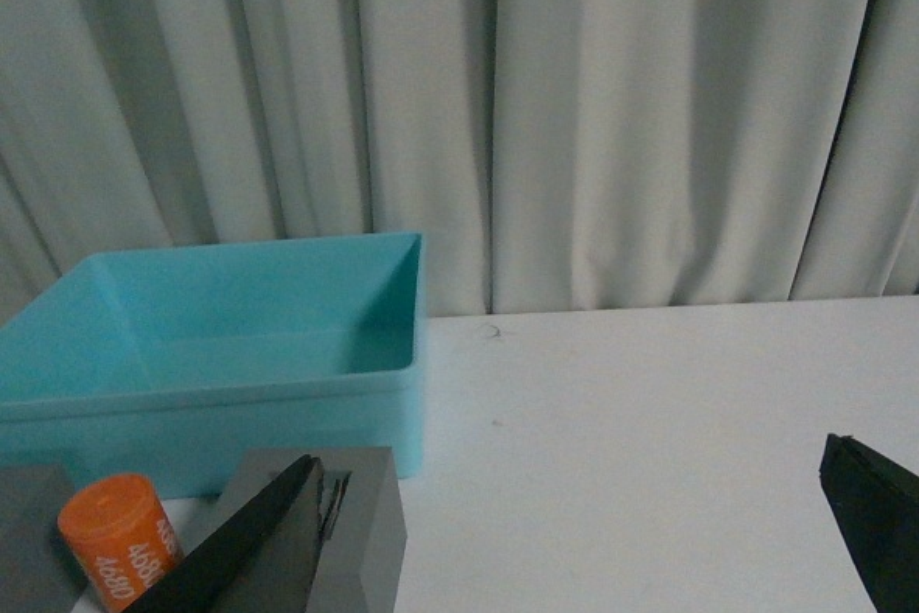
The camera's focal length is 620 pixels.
To avoid the small orange cylinder, the gripper should sidestep right.
The gripper backs away from the gray cube near column 42, row 582 by moving to the right.
